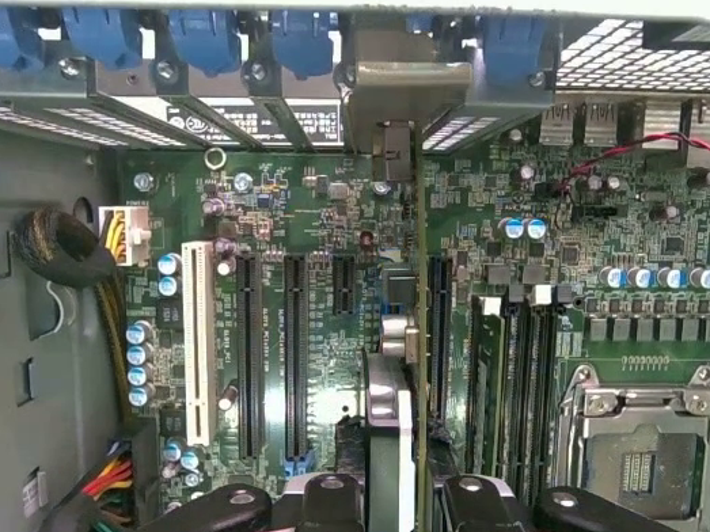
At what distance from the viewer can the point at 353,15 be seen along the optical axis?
0.359 ft

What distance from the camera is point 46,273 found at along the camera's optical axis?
0.550 feet

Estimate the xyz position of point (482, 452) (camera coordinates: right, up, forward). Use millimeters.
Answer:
(57, -84, 237)

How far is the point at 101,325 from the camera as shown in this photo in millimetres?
225

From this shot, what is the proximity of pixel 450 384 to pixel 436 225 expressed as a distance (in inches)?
2.77

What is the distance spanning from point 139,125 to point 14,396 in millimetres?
95

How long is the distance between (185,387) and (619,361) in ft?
0.623

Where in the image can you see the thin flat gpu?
(390, 406)

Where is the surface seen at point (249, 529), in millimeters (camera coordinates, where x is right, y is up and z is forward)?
(-18, -46, 92)

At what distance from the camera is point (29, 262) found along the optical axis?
165mm

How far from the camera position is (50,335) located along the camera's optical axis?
190 mm

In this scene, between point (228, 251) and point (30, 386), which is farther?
point (228, 251)

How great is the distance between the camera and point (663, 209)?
22.1cm

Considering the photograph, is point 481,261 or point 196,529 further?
point 481,261

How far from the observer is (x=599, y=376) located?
237mm

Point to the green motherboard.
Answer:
[325, 297]

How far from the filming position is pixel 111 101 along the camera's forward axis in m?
0.128

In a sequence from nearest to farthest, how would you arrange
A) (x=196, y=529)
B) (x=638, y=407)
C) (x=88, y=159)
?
(x=196, y=529) → (x=88, y=159) → (x=638, y=407)

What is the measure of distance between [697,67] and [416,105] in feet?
0.314
